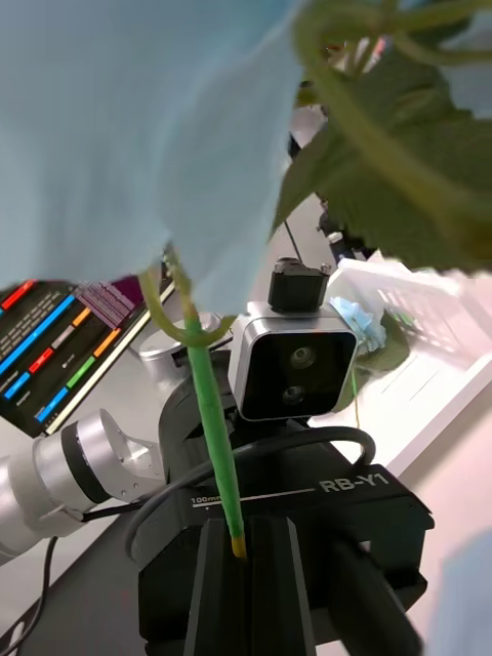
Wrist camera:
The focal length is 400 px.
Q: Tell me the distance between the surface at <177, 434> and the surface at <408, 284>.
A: 38.1 centimeters
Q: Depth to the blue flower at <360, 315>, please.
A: 60.1 centimeters
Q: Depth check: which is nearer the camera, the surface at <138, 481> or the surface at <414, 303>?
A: The surface at <138, 481>
